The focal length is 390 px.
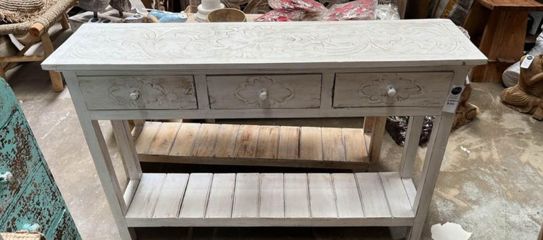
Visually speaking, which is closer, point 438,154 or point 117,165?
point 438,154

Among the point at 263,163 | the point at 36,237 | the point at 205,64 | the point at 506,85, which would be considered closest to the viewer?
the point at 36,237

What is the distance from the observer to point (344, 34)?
4.19ft

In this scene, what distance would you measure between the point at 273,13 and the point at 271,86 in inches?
39.1

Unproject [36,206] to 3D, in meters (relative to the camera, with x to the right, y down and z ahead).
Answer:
(-0.66, 0.24, 1.09)

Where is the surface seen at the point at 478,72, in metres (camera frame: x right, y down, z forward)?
(1.51, -0.34, 2.81)

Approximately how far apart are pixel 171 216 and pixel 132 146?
378 millimetres

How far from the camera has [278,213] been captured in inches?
60.2

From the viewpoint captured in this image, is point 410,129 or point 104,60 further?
point 410,129

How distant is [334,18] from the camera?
2006 mm

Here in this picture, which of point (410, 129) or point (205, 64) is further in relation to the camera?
point (410, 129)

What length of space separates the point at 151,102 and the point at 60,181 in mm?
1129

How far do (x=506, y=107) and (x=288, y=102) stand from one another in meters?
2.02

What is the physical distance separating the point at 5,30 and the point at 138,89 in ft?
6.16

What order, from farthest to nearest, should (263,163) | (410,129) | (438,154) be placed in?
1. (263,163)
2. (410,129)
3. (438,154)

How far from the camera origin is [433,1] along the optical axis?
10.7ft

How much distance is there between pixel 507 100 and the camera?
2.55 m

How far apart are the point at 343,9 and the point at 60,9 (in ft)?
6.48

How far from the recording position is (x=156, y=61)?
1.10m

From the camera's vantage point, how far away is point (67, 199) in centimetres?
186

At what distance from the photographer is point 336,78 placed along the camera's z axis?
3.75 ft

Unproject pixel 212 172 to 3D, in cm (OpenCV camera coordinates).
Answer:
(-31, 28, 204)

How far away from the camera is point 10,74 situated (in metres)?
3.02
